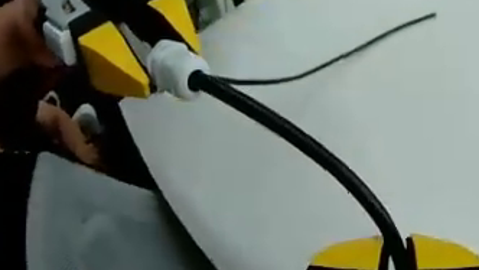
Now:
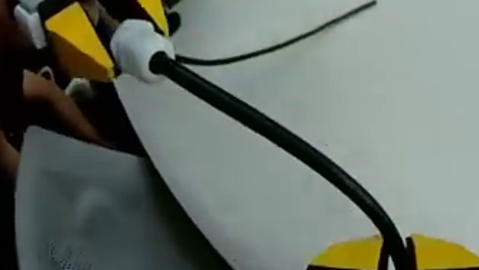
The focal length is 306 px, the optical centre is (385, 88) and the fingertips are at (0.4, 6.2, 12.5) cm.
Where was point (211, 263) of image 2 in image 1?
out of view
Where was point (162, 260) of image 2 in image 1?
out of view
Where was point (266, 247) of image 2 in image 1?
out of view
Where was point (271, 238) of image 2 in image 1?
[278, 261]
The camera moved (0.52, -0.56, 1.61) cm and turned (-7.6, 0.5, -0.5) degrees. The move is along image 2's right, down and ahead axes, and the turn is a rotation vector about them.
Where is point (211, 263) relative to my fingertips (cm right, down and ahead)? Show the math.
In image 1: out of view, so can't triangulate
Depth by eye ≈ 21.6 cm
Right of the camera ≈ -16.2 cm
Down from the camera ≈ 16.2 cm
Offset = (right, down, depth) - fingertips = (-16.2, 16.2, 21.6) - (0.4, 6.2, 12.5) = (-16.6, 10.0, 9.1) cm
Is that point where the fingertips would close? no
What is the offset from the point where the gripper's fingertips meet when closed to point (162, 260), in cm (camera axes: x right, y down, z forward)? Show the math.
In image 1: out of view, so can't triangulate
Depth by eye ≈ 19.1 cm
Right of the camera ≈ -20.5 cm
Down from the camera ≈ 15.8 cm
Offset = (right, down, depth) - fingertips = (-20.5, 15.8, 19.1) - (0.4, 6.2, 12.5) = (-20.9, 9.6, 6.6) cm
Is that point where the fingertips would close? no
